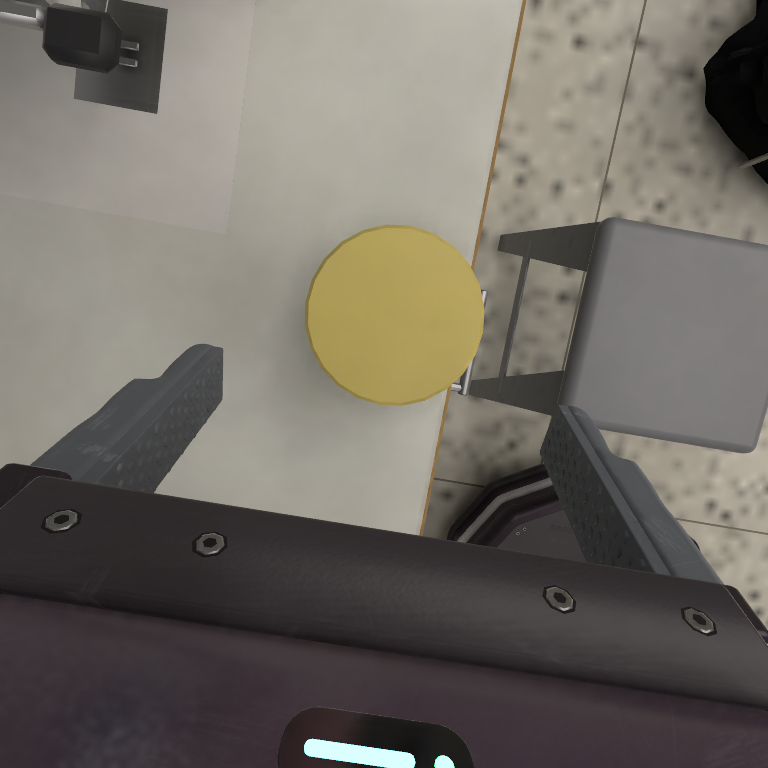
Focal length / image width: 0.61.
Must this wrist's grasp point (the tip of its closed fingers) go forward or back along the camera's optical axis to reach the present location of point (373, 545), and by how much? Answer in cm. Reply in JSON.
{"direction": "back", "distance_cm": 9.1}

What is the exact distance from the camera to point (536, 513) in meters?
0.91

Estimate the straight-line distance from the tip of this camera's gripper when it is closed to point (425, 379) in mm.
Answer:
94

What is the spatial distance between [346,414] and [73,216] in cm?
25.1

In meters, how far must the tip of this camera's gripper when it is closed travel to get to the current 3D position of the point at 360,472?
0.23

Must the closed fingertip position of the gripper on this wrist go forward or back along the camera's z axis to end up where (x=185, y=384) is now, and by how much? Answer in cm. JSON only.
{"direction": "back", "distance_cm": 3.2}

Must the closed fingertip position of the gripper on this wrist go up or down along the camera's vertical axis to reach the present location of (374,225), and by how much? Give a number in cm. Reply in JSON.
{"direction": "up", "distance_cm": 12.4}

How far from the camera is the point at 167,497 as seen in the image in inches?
2.95

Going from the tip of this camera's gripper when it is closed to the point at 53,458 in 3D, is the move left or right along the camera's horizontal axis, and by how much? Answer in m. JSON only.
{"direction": "left", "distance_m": 0.067}

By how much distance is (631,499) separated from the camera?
11.7 cm

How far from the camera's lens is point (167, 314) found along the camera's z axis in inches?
14.52

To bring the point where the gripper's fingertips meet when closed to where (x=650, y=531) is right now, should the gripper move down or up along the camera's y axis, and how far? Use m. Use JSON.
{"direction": "down", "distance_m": 0.027}

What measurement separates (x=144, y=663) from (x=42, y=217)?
412mm

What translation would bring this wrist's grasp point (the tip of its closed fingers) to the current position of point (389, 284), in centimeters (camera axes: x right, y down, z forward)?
(0.2, -5.7, 8.4)

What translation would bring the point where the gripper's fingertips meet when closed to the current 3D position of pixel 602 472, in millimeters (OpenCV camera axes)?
(56, 17, -37)

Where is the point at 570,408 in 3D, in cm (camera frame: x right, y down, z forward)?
(6.1, 0.8, 15.8)

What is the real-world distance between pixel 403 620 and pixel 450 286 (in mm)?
205

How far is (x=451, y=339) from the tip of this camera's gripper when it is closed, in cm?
9.9

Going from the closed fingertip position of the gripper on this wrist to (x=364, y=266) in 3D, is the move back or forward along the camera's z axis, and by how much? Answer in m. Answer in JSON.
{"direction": "forward", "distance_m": 0.083}

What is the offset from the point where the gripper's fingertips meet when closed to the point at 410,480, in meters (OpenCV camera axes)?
(0.020, 0.071, 0.224)
